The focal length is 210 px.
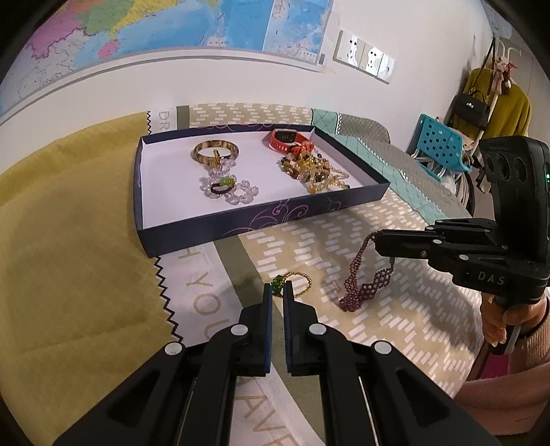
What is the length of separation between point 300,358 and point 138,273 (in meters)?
0.133

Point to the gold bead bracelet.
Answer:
(301, 283)

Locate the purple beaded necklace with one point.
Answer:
(361,274)

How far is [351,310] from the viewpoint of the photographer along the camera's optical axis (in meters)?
0.151

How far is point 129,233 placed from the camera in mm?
156

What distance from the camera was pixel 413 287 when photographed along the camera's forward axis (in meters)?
0.179

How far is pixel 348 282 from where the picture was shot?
16.3 centimetres

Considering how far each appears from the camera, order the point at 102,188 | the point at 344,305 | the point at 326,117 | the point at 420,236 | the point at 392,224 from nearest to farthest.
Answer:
the point at 420,236 < the point at 344,305 < the point at 102,188 < the point at 392,224 < the point at 326,117

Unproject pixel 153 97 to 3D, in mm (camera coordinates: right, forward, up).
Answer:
(-208, 255, 238)

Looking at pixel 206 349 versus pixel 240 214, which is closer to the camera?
pixel 206 349

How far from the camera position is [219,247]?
169mm

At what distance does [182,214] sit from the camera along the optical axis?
0.180m

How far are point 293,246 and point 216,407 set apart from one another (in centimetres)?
15.2

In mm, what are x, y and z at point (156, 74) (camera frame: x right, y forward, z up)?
(-197, 227, 269)

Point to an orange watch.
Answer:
(289, 141)

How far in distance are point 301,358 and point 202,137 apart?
0.298 meters

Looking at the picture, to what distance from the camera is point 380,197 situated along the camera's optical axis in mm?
268

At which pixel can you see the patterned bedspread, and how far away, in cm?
[395, 326], 14.7 cm

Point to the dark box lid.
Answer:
(241, 226)

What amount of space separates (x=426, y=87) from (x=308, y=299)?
95.2cm

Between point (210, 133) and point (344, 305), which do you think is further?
point (210, 133)

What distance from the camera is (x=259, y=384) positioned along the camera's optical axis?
0.344 feet

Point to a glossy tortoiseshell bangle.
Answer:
(216, 151)
